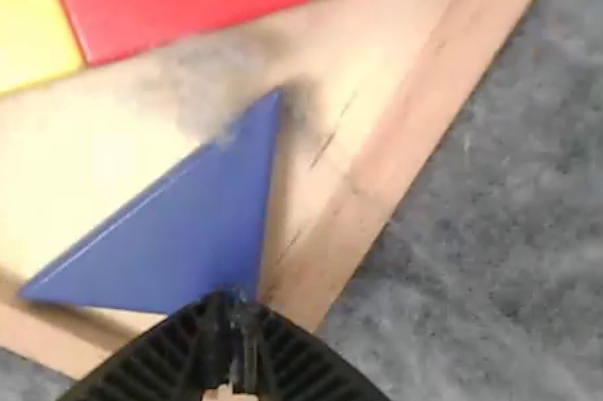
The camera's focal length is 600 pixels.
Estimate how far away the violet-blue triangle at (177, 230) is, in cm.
13.0
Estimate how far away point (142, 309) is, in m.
0.130
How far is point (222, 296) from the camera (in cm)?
12.3
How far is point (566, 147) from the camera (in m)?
0.120
